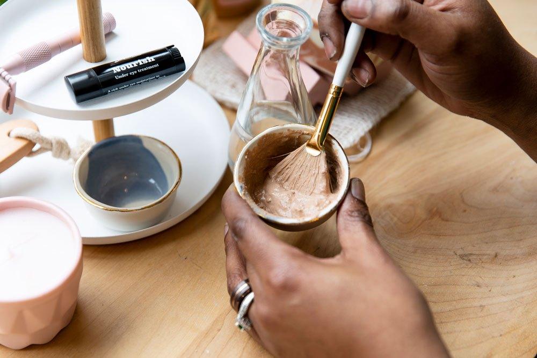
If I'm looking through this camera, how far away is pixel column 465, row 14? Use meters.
About 0.506 meters
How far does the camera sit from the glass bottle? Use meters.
About 0.548 meters
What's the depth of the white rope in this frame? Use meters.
About 0.550 meters
